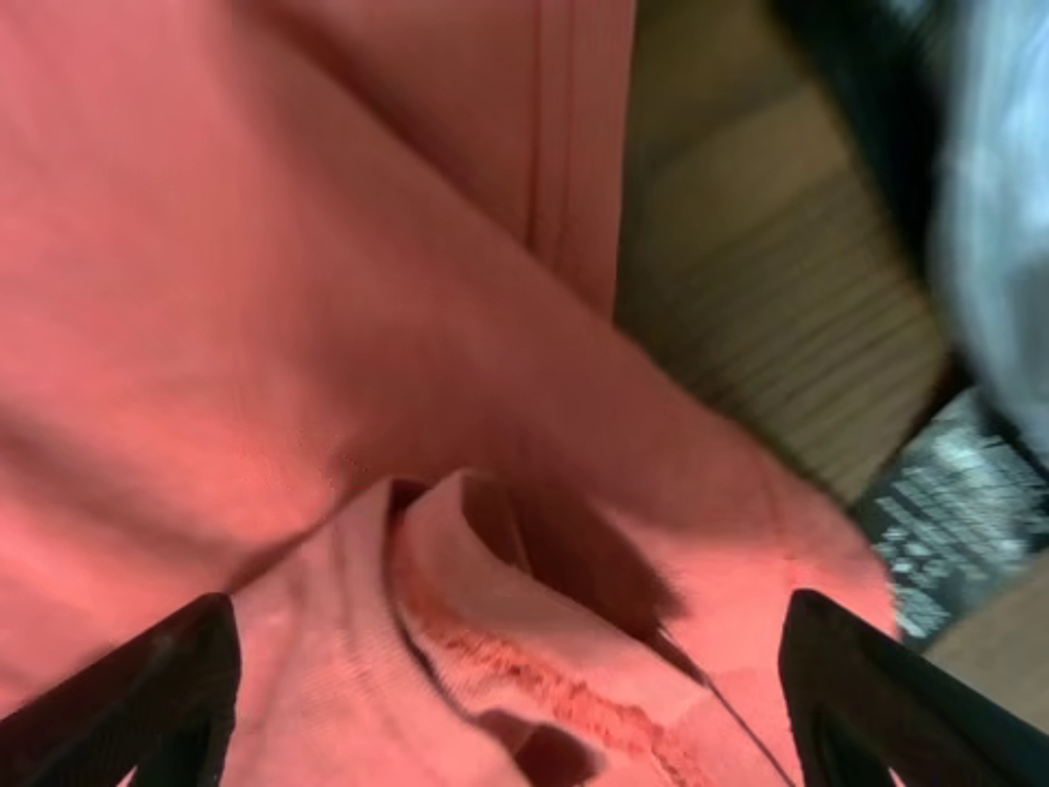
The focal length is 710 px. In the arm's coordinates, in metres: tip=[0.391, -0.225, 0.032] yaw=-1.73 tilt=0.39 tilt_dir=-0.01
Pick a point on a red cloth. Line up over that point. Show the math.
Red cloth: at (217, 226)
Where the gripper would land: (512, 596)
Offset right in the image ≈ -0.059 m
Offset up in the image ≈ 0.064 m
Image right, in the arm's axes = (cos(yaw), sin(yaw)) = (cos(-1.73), sin(-1.73)) = (-0.159, -0.987)
Image up, in the arm's axes = (-sin(yaw), cos(yaw)) = (0.987, -0.159)
Move = offset right × image right + offset up × image up = -0.059 × (-0.159, -0.987) + 0.064 × (0.987, -0.159) = (0.073, 0.048) m
New position = tip + move = (0.391, -0.225) + (0.073, 0.048) = (0.464, -0.177) m
Distance to move = √(0.073² + 0.048²) = 0.087 m
Lined up to begin with (within 0.02 m)? 0.087 ≥ 0.02, so no
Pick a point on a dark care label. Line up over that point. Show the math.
Dark care label: at (964, 506)
Where the gripper would land: (512, 596)
Offset right in the image ≈ 0.083 m
Offset up in the image ≈ 0.013 m
Image right, in the arm's axes = (cos(yaw), sin(yaw)) = (cos(-1.73), sin(-1.73)) = (-0.159, -0.987)
Image up, in the arm's axes = (-sin(yaw), cos(yaw)) = (0.987, -0.159)
Move = offset right × image right + offset up × image up = 0.083 × (-0.159, -0.987) + 0.013 × (0.987, -0.159) = (0.000, -0.084) m
New position = tip + move = (0.391, -0.225) + (0.000, -0.084) = (0.391, -0.309) m
Distance to move = √(0.000² + (-0.084)²) = 0.084 m
Lined up to begin with (within 0.02 m)? 0.084 ≥ 0.02, so no
